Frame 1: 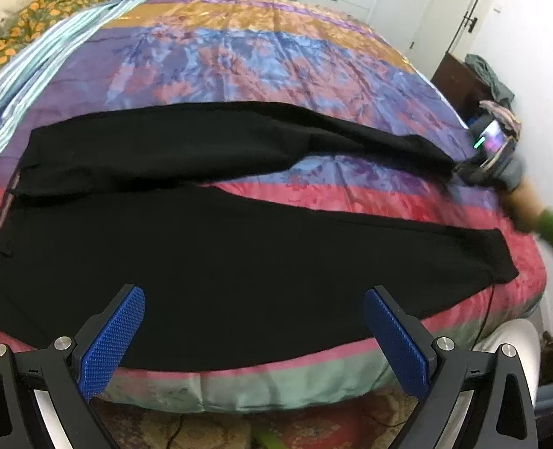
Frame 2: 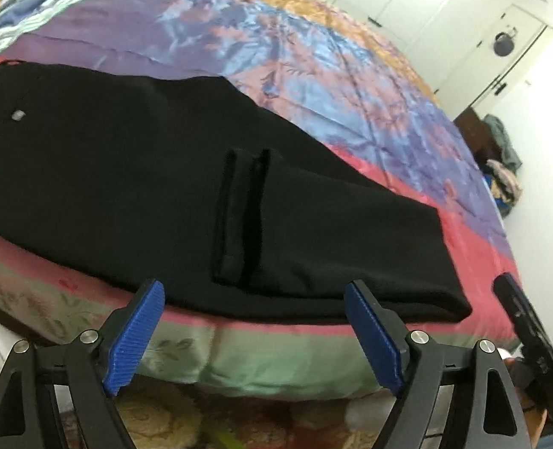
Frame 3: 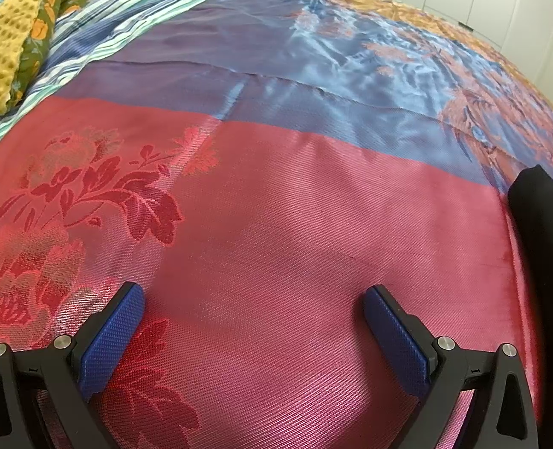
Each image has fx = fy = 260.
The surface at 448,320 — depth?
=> 0.096 meters
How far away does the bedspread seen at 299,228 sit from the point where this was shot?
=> 0.119 meters
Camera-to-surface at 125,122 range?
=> 0.152 meters
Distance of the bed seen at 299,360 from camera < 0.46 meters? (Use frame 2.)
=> yes
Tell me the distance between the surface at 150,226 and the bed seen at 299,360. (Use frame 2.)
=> 0.148 meters
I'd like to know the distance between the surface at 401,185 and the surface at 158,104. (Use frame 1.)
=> 0.475 meters
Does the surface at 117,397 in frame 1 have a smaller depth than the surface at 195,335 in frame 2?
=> no
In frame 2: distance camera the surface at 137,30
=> 0.291 meters
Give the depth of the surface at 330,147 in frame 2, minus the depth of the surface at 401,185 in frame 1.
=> -0.099 meters
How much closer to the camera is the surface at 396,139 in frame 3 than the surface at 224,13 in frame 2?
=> 0.269 meters
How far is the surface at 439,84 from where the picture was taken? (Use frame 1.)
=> 1.577 meters
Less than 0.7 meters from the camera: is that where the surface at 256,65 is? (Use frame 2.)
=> yes
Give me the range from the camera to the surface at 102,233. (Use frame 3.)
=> 0.105 meters
